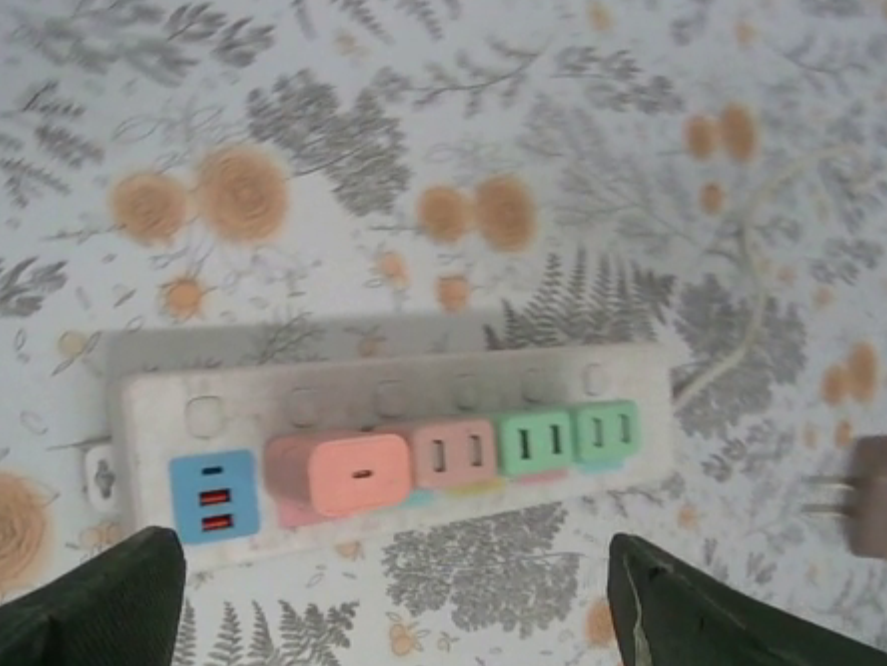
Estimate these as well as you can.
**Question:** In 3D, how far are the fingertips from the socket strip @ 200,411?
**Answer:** 17.1cm

